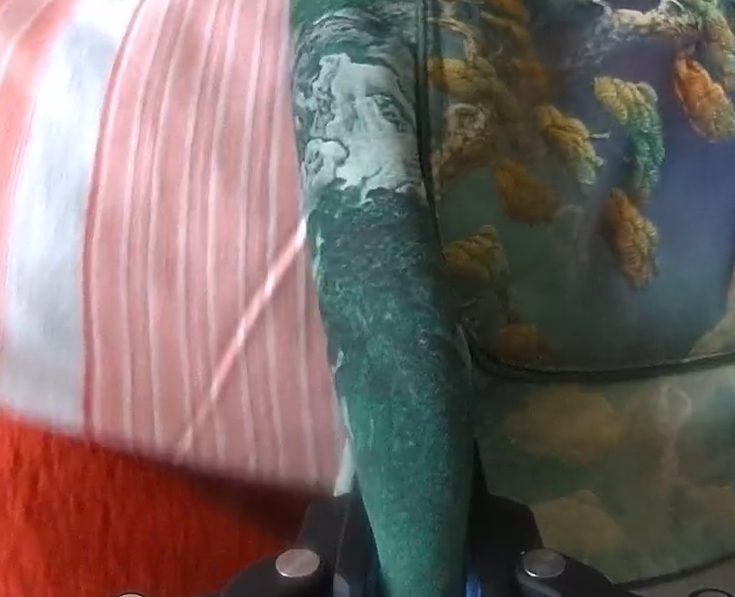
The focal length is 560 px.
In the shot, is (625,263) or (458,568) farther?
(625,263)

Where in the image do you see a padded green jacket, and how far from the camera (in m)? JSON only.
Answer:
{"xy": [600, 124], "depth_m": 0.157}

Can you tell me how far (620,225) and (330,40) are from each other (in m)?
0.099

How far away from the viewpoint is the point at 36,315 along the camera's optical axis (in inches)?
6.01

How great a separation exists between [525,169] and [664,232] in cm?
4.9

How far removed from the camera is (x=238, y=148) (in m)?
0.170

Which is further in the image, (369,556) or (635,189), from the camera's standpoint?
(635,189)

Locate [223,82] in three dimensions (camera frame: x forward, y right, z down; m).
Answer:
(0.174, -0.049, -0.073)

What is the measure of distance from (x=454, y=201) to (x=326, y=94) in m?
0.043

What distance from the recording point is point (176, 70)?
0.174 m

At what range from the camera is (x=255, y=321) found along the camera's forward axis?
161 millimetres

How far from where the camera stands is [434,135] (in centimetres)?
14.3

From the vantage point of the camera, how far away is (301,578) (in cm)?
7.4

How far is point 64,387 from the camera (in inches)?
5.96

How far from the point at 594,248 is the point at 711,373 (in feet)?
0.172

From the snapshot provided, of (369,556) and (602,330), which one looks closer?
(369,556)

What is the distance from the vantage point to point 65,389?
151mm

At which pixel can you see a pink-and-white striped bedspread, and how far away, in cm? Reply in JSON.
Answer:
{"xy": [14, 124], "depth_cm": 16.5}

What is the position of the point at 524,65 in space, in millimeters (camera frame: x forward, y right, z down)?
(157, 47, -73)

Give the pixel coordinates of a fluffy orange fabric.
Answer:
(14,574)
